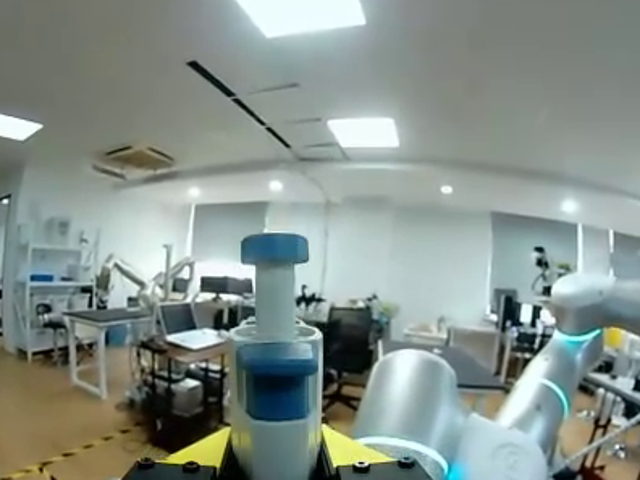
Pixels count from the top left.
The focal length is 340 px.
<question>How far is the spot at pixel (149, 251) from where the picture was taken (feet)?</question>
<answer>17.9 feet</answer>
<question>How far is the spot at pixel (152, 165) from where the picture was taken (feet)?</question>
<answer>13.5 feet</answer>
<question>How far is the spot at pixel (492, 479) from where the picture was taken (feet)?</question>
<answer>0.7 feet</answer>
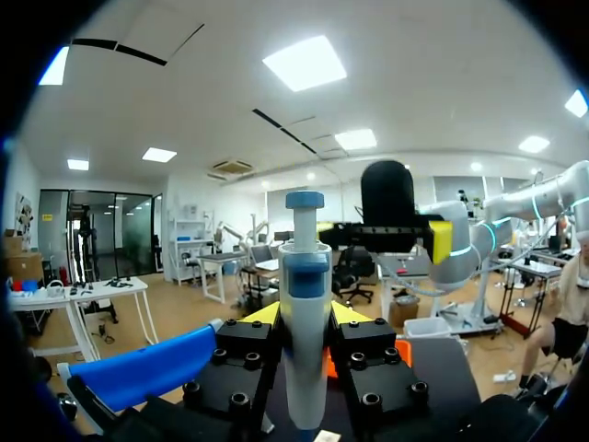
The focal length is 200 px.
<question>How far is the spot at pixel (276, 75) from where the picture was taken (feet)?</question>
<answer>4.7 feet</answer>
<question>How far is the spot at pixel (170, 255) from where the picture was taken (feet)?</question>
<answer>12.6 feet</answer>
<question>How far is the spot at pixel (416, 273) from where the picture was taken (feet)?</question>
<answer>5.1 feet</answer>
